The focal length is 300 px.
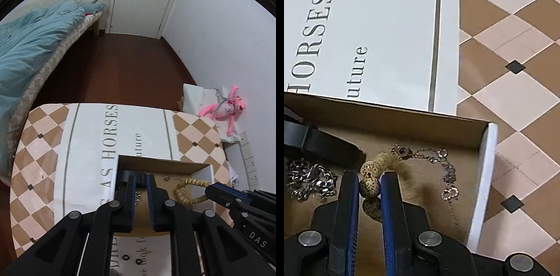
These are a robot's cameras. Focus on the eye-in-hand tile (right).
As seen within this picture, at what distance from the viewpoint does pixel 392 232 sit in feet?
0.279

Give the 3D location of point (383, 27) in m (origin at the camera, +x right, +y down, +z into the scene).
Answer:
(-0.038, -0.113, 0.288)

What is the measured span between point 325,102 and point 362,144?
6.3cm

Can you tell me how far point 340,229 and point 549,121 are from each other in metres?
0.212

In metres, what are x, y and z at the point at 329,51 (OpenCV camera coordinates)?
(-0.095, -0.090, 0.289)

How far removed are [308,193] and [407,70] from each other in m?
0.145

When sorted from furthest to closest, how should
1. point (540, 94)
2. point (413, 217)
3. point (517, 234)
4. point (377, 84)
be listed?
point (377, 84) → point (540, 94) → point (517, 234) → point (413, 217)

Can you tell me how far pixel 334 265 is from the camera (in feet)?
0.232

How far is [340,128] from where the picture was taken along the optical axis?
257mm

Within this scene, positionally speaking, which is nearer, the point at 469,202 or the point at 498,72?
the point at 469,202

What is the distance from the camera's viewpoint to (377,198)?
13.0 cm

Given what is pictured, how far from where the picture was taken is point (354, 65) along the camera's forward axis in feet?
0.920

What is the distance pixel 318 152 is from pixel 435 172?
95 millimetres

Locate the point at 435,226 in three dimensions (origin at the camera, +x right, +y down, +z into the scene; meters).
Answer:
(0.012, 0.070, 0.230)

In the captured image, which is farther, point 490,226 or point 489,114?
point 489,114

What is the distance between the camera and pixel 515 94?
0.827ft

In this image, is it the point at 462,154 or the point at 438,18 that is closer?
the point at 462,154

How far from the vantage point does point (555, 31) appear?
261mm

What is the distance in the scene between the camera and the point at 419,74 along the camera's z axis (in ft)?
0.882

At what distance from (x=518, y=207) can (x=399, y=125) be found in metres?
0.117

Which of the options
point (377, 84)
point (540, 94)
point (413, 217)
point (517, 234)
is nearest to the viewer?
point (413, 217)

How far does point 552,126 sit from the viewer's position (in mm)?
240

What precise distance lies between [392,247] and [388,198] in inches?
1.03
